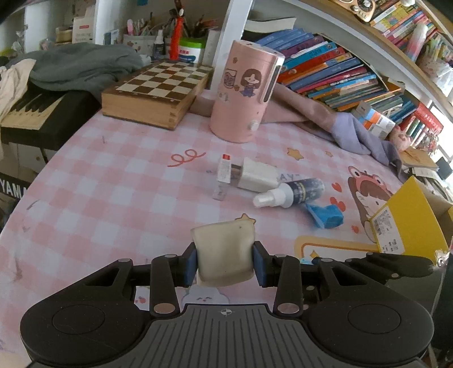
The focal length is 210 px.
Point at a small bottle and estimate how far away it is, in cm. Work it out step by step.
Pixel: (291, 193)
Edge pixels: (285, 182), (291, 205)
Size in the image = sqrt((291 - 285)^2 + (205 - 182)^2) = 24 px
Physical size ≈ 3.0 cm
Distance from the camera = focal length * physical size / size in the image = 210 * 3.0 / 24 = 26.2 cm
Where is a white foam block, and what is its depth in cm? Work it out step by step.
Pixel: (224, 245)
Edge pixels: (222, 222), (229, 285)
Size in the image = sqrt((229 - 222)^2 + (285 - 222)^2) = 63 px
Physical size ≈ 4.5 cm
Distance from the camera = focal length * physical size / size in the image = 210 * 4.5 / 63 = 15.0 cm
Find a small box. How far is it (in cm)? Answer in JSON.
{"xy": [378, 124], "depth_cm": 49.7}
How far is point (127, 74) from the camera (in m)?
0.351
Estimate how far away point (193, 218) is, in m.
0.235
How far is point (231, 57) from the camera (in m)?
0.258
